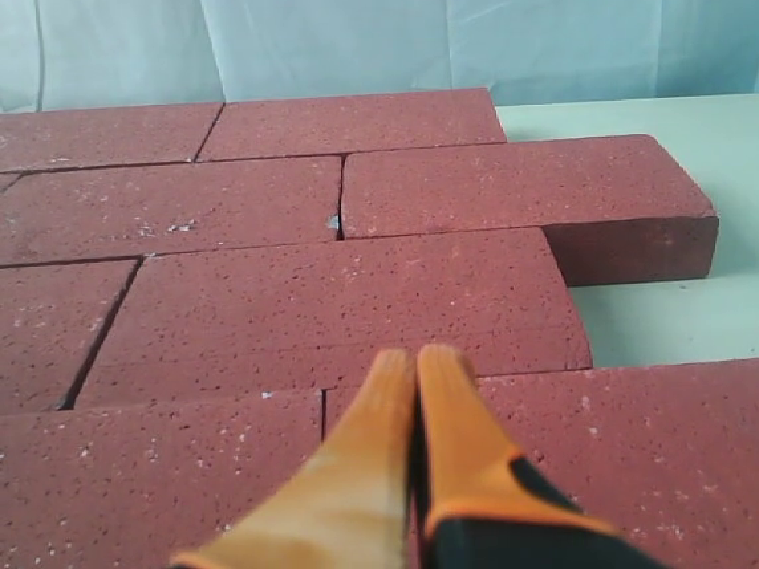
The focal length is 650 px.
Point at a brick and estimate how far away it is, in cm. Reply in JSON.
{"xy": [624, 214], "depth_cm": 40.8}
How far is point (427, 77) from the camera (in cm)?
72.3
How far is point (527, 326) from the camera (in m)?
0.32
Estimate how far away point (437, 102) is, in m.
0.57
